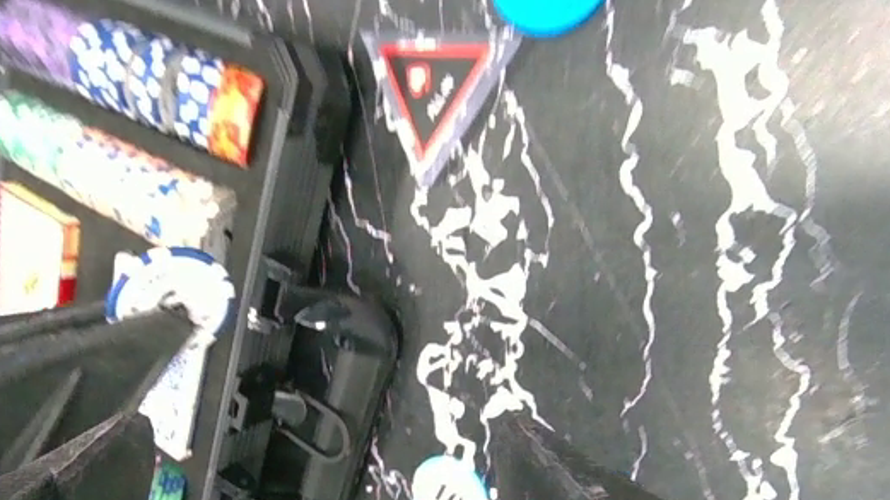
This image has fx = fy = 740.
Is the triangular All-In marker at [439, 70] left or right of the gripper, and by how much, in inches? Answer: 1.7 in right
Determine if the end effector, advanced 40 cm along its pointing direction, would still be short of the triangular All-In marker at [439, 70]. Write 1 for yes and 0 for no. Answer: 0
